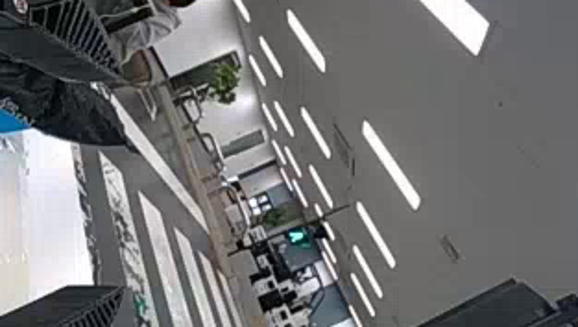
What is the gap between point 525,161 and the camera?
9.015ft

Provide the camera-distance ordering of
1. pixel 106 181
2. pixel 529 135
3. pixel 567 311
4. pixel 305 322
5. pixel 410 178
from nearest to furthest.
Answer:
pixel 567 311, pixel 529 135, pixel 106 181, pixel 410 178, pixel 305 322

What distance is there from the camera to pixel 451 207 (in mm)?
3956

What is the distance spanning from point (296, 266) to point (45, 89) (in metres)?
8.611

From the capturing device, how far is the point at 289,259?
27.955 ft

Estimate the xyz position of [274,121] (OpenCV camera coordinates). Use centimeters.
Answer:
(-29.8, -81.4, 779.8)

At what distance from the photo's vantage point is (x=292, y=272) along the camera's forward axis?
837.2 cm

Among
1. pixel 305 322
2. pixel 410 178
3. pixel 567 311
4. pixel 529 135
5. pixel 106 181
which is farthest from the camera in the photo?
pixel 305 322

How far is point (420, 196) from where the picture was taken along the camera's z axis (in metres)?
4.537

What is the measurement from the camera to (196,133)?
764.0cm

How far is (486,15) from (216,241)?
5561 millimetres

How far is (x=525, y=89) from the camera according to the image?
2522 millimetres

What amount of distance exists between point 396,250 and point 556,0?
4.422 m

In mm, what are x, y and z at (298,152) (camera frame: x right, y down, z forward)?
(169, -211, 7967)

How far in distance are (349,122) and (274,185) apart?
2.767m

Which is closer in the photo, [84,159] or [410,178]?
[84,159]

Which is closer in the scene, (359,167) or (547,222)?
(547,222)

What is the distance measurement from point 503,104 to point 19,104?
2.998 m

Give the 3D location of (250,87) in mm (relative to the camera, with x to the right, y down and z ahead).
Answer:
(-758, -1453, 7767)

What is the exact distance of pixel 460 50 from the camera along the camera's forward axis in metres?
2.959

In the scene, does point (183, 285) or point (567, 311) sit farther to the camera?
point (183, 285)

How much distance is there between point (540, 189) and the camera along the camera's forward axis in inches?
106.88

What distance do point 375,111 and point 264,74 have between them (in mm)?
3253
